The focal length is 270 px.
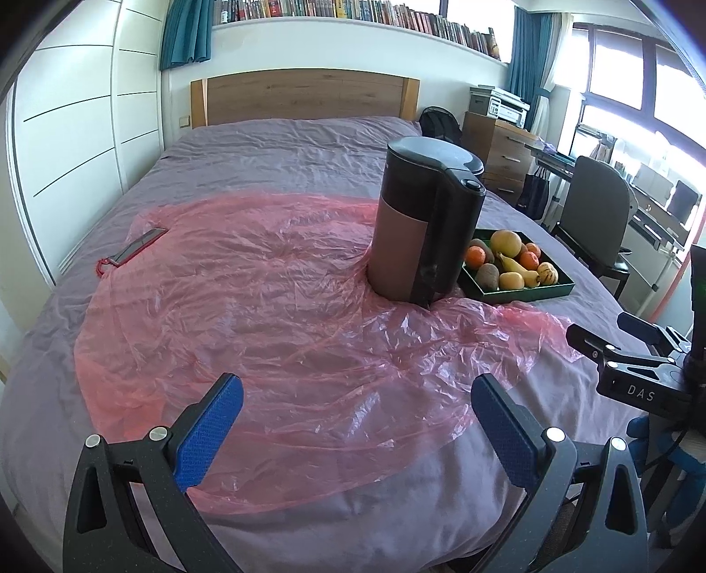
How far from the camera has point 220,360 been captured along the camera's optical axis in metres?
0.30

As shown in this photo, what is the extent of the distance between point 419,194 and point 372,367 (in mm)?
210

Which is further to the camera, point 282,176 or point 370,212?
point 282,176

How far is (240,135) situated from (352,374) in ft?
4.67

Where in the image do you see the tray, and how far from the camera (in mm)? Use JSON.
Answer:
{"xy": [530, 294], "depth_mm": 424}

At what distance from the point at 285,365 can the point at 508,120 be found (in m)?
2.20

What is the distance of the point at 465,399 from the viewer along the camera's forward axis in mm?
279

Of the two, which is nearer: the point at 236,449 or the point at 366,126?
the point at 236,449

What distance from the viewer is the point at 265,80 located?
1258 mm

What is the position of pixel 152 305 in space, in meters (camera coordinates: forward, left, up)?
(0.348, 0.323, -0.013)

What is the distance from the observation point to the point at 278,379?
0.29m

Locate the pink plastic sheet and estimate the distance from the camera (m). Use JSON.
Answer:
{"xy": [265, 318], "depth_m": 0.360}

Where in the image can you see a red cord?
(99, 266)

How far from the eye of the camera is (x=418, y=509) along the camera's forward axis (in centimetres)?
19.4

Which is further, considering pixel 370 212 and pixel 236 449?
pixel 370 212

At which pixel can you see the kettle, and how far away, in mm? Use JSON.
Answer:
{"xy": [424, 225], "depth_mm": 324}

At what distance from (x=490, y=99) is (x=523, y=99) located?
47.2cm

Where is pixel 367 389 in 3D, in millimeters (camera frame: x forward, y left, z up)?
(286, -15, -102)

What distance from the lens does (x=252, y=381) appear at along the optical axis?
0.28 meters

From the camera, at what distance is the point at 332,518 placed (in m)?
0.18

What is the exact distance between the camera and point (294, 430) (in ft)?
0.79
